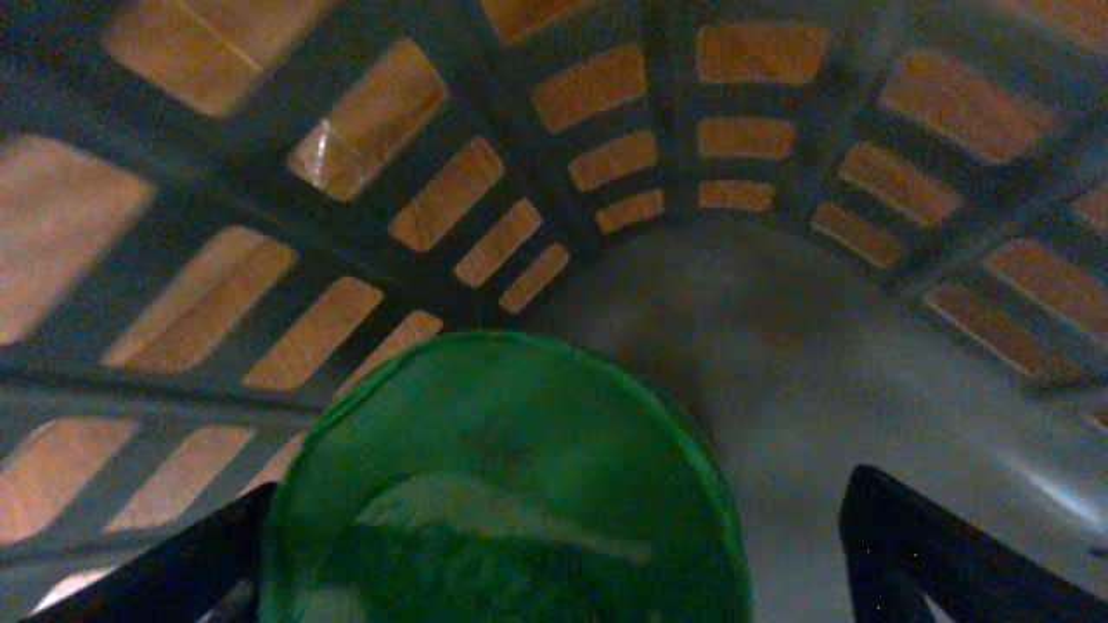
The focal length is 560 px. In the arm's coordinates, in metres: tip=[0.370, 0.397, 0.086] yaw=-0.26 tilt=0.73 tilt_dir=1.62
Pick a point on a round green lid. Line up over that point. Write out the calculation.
Round green lid: at (502, 494)
Where the gripper would land: (549, 511)
Gap right in the image ≈ 0.000 m
Gap up in the image ≈ 0.004 m
Image right, in the arm's axes = (cos(yaw), sin(yaw)) = (cos(-0.26), sin(-0.26)) = (0.966, -0.257)
Image up, in the arm's axes = (-sin(yaw), cos(yaw)) = (0.257, 0.966)
Move = gap right × image right + gap up × image up = 0.000 × (0.966, -0.257) + 0.004 × (0.257, 0.966) = (0.001, 0.004) m
Goal = tip + move = (0.370, 0.397) + (0.001, 0.004) = (0.371, 0.401) m
Length of the move = √(0.001² + 0.004²) = 0.004 m
Lined up already (within 0.02 m)? 0.004 < 0.02, so yes
